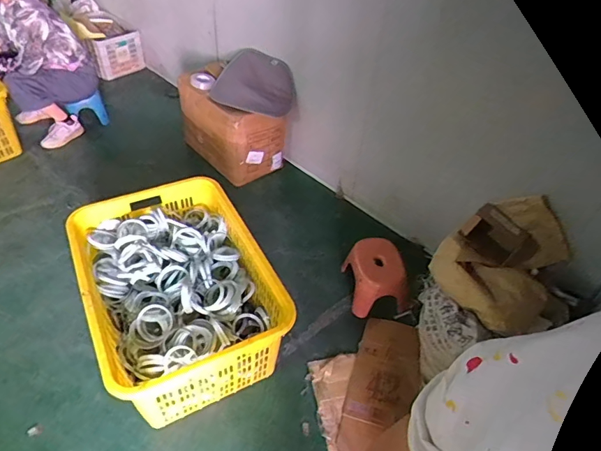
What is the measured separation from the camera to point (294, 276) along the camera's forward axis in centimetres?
175.1

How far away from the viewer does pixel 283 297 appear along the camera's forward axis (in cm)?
133.3

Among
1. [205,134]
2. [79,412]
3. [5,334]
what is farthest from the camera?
[205,134]

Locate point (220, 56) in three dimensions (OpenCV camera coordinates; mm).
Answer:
(-396, -834, 2152)

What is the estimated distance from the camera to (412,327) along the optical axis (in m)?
1.615

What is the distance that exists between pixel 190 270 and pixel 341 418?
0.707 metres

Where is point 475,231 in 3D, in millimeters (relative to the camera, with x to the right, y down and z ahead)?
(576, 20, 1441)

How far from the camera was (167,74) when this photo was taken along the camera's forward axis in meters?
2.544

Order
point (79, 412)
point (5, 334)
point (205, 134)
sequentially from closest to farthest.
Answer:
point (79, 412), point (5, 334), point (205, 134)

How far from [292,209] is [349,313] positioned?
55.4cm

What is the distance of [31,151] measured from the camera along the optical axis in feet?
7.053

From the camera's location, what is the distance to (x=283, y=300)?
134.2cm

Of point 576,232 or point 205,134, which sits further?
point 205,134

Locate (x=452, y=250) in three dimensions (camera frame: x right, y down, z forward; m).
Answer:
(0.502, 0.082, 1.439)

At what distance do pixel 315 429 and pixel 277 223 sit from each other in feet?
2.741

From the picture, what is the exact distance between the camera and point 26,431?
136.0cm

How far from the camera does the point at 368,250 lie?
5.380ft

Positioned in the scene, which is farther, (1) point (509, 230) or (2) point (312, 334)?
(2) point (312, 334)

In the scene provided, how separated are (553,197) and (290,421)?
3.693 ft

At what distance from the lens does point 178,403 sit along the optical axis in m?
1.334

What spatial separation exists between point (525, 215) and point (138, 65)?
2.247 meters

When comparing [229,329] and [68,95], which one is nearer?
[229,329]

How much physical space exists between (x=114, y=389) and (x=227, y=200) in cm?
72.5
